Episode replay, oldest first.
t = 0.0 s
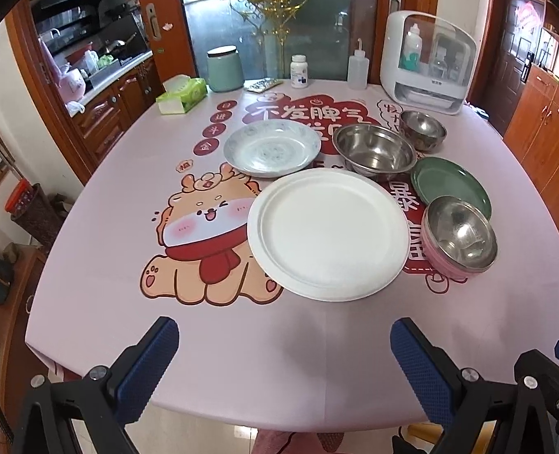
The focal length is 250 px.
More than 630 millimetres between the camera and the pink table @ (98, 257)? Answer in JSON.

{"value": false}

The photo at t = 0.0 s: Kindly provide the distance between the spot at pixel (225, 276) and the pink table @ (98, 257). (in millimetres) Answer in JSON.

{"value_mm": 243}

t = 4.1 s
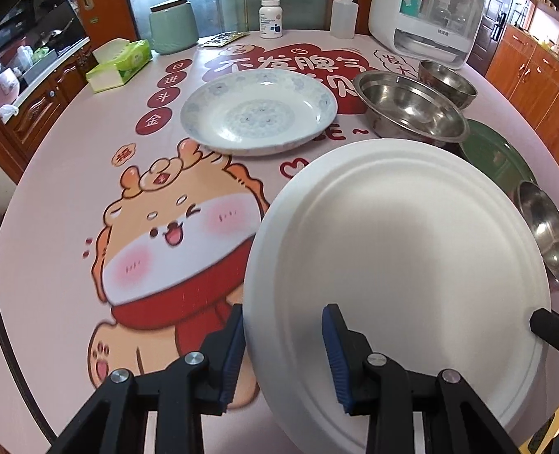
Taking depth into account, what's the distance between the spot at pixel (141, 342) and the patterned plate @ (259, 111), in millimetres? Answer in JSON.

{"value_mm": 276}

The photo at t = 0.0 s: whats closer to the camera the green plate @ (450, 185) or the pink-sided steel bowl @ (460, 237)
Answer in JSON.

{"value": "pink-sided steel bowl"}

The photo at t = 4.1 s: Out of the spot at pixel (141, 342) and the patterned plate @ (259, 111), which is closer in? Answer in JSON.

{"value": "spot at pixel (141, 342)"}

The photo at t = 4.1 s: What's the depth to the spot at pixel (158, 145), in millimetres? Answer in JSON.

{"value_mm": 272}

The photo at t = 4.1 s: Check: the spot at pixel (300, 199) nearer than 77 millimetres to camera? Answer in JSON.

{"value": false}

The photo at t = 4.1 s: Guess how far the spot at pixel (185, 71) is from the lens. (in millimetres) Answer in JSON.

{"value_mm": 383}

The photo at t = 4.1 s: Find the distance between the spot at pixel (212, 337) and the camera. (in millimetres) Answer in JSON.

{"value_mm": 89}

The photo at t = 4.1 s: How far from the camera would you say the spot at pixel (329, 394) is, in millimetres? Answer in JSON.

{"value_mm": 100}

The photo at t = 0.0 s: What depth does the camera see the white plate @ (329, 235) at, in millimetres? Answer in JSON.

{"value_mm": 347}

